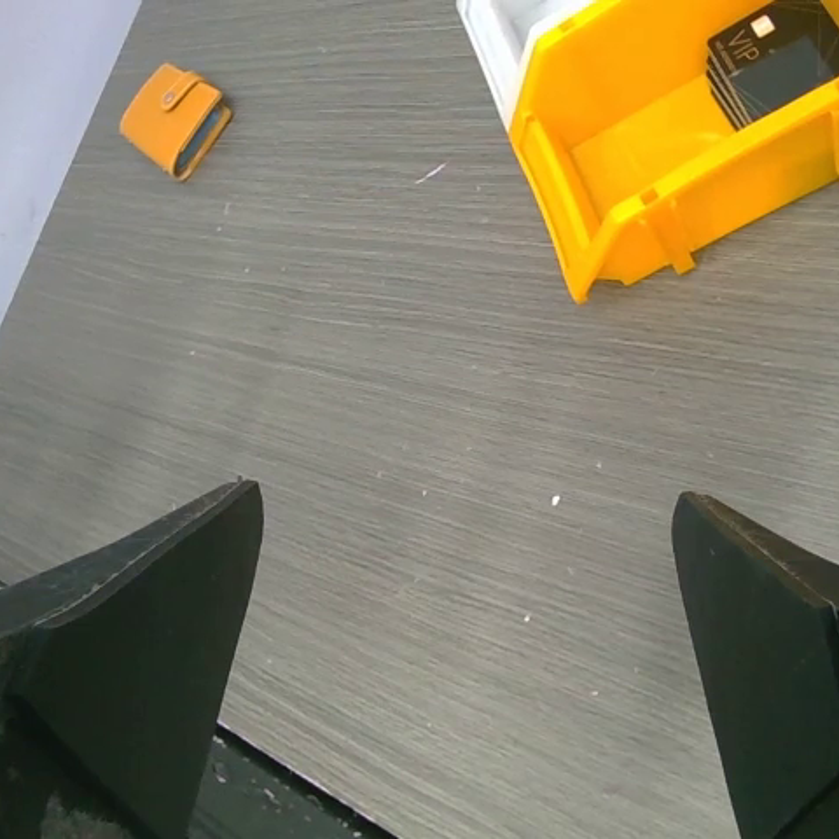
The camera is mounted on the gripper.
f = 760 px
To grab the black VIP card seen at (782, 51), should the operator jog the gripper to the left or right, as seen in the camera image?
Right.

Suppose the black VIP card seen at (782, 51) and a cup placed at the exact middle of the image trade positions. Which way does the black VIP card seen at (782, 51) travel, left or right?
Left.

